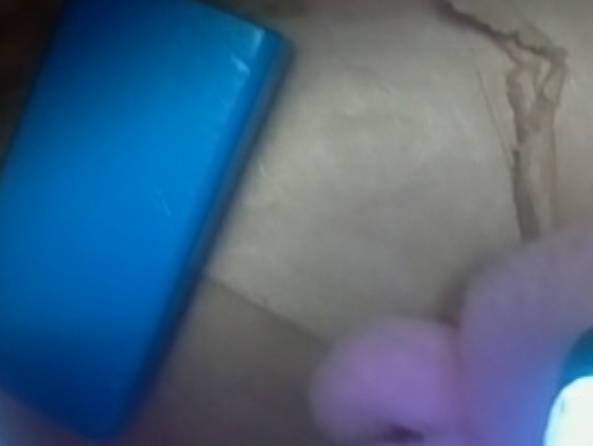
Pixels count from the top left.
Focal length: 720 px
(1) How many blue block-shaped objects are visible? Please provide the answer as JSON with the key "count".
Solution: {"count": 1}
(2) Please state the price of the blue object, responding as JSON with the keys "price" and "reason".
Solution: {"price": null, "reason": "The price of the blue object cannot be determined from the photograph."}
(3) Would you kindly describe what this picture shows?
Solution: The picture is a blurry close view of a smooth blue block-shaped object on the left and a fuzzy pink item at the lower right, against a beige, creased surface with a jagged brown line resembling a tear or crack.
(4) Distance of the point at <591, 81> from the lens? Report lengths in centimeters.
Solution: 10.9 centimetres
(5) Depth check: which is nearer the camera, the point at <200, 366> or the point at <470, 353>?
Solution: the point at <470, 353>
